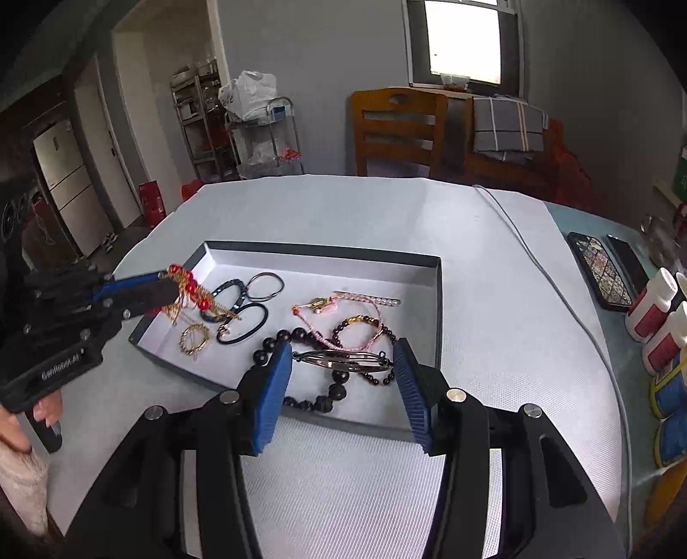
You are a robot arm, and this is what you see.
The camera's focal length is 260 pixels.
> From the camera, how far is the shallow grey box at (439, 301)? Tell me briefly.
The z-distance from the camera to the shallow grey box at (439, 301) is 21.5 centimetres.
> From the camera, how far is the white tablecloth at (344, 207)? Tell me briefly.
The z-distance from the camera to the white tablecloth at (344, 207) is 41.6 centimetres.
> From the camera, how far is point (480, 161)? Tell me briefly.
The z-distance from the camera to point (480, 161) is 84.9 centimetres.
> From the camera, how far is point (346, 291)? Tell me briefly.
The z-distance from the camera to point (346, 291) is 28.0 centimetres.
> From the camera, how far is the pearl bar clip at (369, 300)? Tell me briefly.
The z-distance from the camera to the pearl bar clip at (369, 300) is 26.5 centimetres.
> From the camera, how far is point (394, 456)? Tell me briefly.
The z-distance from the camera to point (394, 456) is 16.1 centimetres.
